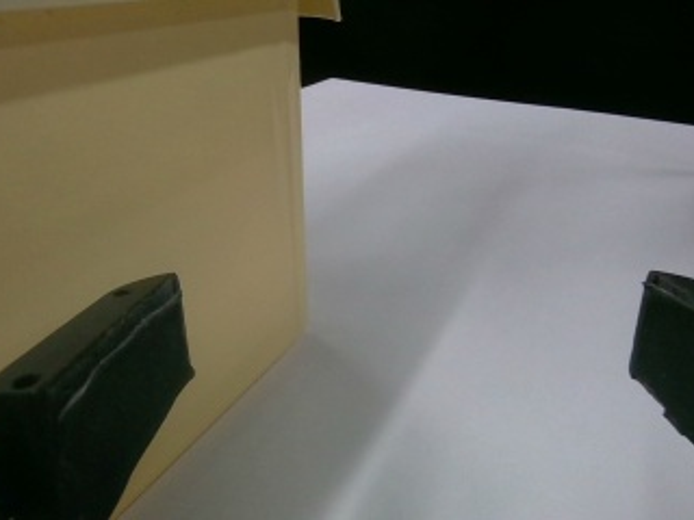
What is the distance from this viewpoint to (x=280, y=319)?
21.0 centimetres

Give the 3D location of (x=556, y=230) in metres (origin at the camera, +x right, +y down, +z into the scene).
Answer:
(0.144, -0.020, 0.319)

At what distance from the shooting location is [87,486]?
0.066 metres

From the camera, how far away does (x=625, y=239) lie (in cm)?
30.8

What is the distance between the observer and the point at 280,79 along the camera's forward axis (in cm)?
16.6

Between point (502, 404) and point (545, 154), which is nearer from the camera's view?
point (502, 404)

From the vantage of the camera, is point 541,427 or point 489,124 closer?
point 541,427

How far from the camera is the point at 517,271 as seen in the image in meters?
0.278

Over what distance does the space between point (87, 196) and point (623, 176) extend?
0.414 metres

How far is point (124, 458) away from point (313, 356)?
14.8 centimetres

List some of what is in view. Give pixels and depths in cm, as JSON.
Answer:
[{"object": "tub wall", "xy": [98, 185], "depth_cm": 11.8}]

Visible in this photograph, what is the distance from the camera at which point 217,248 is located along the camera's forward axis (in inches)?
6.37

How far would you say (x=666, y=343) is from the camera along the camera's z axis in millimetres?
77

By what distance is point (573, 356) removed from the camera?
21.9cm

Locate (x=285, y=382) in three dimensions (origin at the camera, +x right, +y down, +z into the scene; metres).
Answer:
(-0.027, 0.054, 0.206)

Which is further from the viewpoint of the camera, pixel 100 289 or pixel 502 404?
pixel 502 404

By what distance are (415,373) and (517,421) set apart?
0.153ft

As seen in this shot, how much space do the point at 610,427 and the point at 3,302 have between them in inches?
8.14
